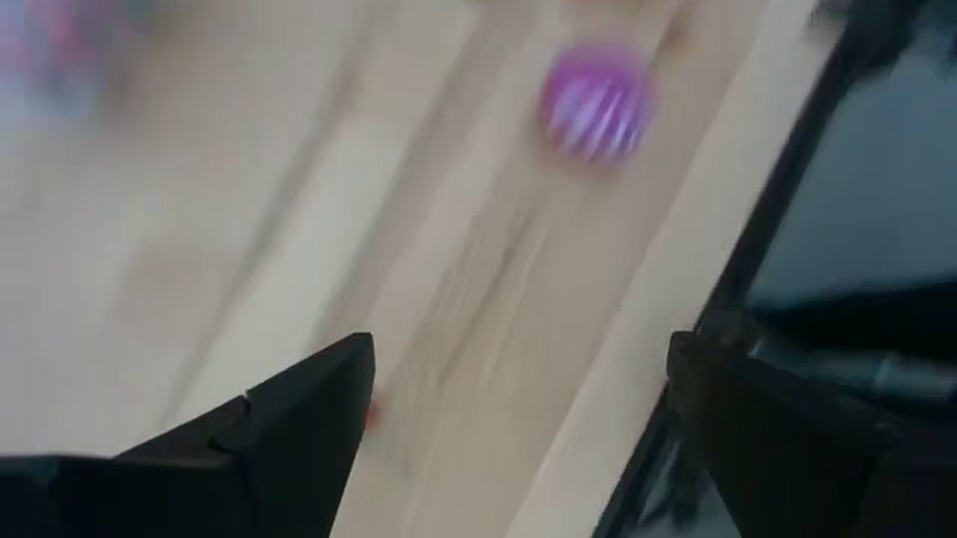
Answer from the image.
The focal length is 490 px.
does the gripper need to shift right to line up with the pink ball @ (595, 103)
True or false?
true
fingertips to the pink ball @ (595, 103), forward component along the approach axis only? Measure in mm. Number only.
133
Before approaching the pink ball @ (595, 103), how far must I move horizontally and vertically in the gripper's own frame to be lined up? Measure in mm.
40 right / 53 up
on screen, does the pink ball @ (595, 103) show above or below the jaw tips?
above
